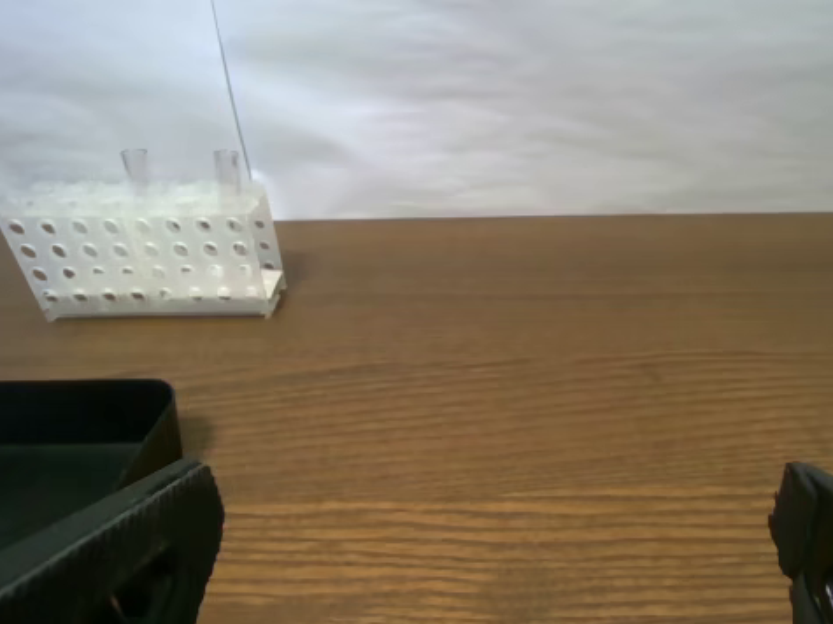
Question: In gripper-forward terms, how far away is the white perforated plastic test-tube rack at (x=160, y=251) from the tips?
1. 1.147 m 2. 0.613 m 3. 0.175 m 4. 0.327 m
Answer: 4

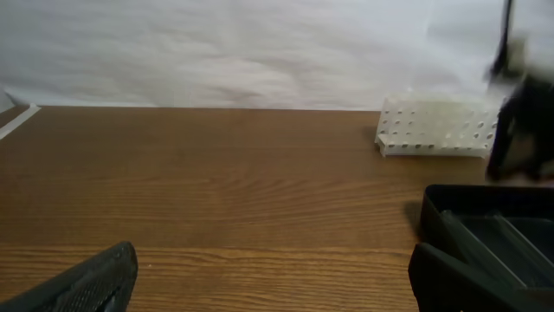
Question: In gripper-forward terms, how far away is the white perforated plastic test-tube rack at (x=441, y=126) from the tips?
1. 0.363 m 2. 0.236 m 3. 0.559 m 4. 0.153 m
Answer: 1

